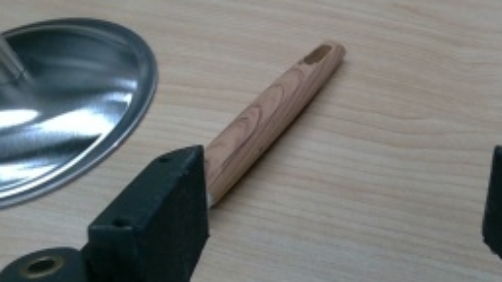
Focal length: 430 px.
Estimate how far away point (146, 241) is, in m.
0.067
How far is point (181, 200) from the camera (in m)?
0.083
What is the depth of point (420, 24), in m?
0.267
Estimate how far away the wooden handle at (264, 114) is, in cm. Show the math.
Physical size ≈ 1.8 cm
Endpoints: (254, 104), (281, 130)
Size in the image = √((281 − 254)² + (130 − 104)²) = 37 px
Distance = focal length × physical size ÷ size in the image = 430 × 1.8 ÷ 37 = 20.9 cm
